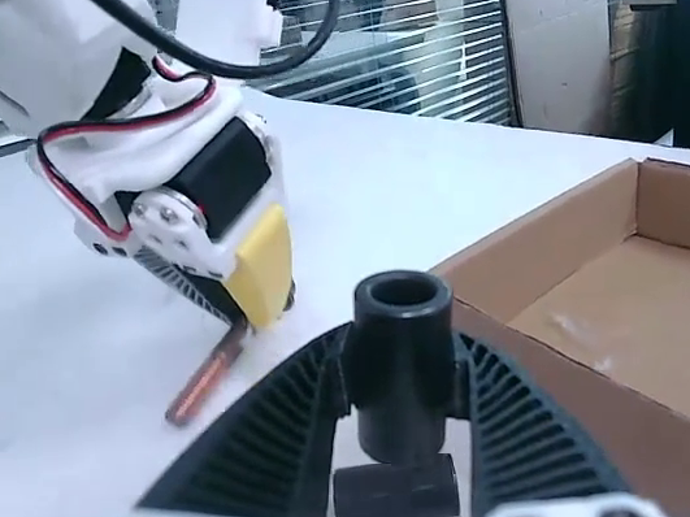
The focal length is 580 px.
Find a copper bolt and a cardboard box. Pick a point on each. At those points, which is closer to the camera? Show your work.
Copper bolt: pixel (187, 403), depth ≈ 21.2 cm
Cardboard box: pixel (641, 291), depth ≈ 26.4 cm
Depths: 21.2 < 26.4
Closer to the camera: copper bolt
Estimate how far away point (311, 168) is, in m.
0.456
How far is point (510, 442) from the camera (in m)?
0.094
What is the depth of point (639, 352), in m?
0.229
